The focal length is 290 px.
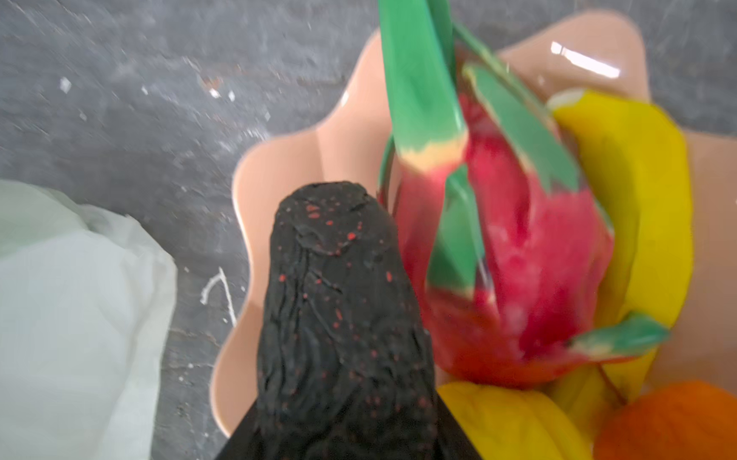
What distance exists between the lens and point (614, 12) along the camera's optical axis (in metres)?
0.209

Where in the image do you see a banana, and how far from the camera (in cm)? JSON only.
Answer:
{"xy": [642, 210], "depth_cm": 12.2}

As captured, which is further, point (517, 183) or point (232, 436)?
point (517, 183)

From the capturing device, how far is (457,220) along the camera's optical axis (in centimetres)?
9.5

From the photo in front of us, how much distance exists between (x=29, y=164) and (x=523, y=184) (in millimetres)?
332

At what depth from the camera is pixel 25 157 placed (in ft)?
0.690

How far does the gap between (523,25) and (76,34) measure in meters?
0.351

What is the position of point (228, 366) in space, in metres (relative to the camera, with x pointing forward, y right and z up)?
(0.121, -0.061, -0.056)

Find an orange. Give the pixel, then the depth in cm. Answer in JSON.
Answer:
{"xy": [690, 435], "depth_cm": 9.5}

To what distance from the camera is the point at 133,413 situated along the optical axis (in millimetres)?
177

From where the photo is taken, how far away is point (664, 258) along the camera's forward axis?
123 mm

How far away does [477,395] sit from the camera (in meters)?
0.104

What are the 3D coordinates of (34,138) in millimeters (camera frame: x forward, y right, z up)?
(213, -261, 66)

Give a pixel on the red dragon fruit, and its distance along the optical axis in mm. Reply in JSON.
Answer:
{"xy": [527, 253], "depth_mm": 90}

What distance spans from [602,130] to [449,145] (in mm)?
69

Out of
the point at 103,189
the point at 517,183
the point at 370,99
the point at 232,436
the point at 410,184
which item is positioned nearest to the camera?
the point at 232,436

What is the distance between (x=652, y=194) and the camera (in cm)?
12.2

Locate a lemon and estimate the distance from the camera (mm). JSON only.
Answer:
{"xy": [513, 435], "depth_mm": 94}

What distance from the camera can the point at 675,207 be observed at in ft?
0.401

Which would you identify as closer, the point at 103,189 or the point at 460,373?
the point at 460,373

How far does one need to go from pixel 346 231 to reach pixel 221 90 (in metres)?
0.195
